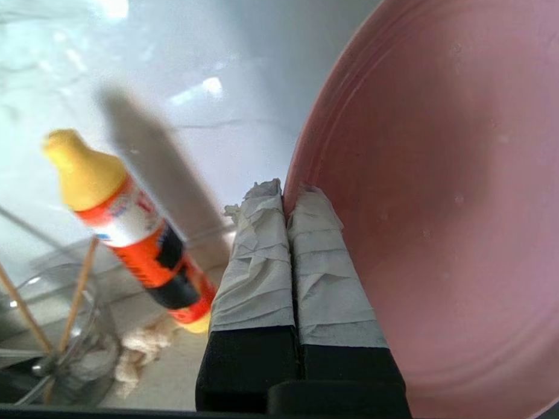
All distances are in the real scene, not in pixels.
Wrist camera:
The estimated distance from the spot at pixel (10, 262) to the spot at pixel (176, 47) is thirty-five centimetres.
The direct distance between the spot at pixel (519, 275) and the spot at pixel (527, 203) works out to four centimetres.
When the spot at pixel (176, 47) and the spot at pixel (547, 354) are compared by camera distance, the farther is the spot at pixel (176, 47).
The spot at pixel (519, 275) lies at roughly twenty centimetres from the camera.
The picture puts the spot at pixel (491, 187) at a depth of eighteen centimetres.
